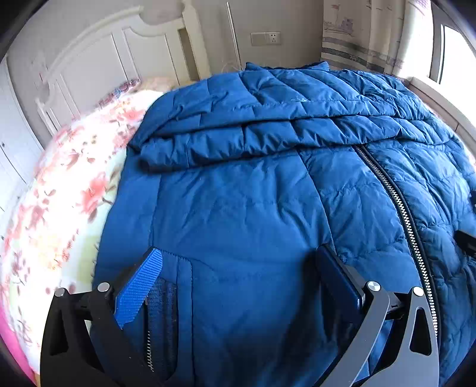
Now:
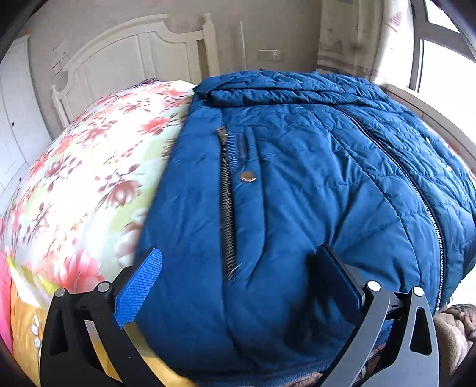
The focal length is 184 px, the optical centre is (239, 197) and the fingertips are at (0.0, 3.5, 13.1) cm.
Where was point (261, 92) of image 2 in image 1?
[226, 135]
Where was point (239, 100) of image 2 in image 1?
[185, 160]
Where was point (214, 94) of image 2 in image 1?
[145, 153]
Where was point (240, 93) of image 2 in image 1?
[185, 146]
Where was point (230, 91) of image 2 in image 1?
[172, 141]
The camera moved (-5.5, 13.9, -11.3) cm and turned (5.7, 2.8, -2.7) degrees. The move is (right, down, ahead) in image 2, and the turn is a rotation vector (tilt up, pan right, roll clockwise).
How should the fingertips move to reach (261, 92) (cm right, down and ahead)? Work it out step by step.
Same point in image 1: (226, 135)
Lens distortion: too large to triangulate
Depth ≈ 27.4 cm
Right of the camera ≈ 3.8 cm
Down from the camera ≈ -17.8 cm
Offset = (right, down, depth) − fingertips = (3.8, -17.8, 27.4) − (0.0, 3.5, 13.1) = (3.8, -21.3, 14.3) cm
Between the fingers? no
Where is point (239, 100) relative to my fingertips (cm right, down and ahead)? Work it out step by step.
Same point in image 1: (185, 160)
Lens distortion: too large to triangulate
Depth ≈ 27.1 cm
Right of the camera ≈ 0.0 cm
Down from the camera ≈ -15.8 cm
Offset = (right, down, depth) − fingertips = (0.0, -15.8, 27.1) − (0.0, 3.5, 13.1) = (0.0, -19.3, 14.0) cm
Between the fingers? no
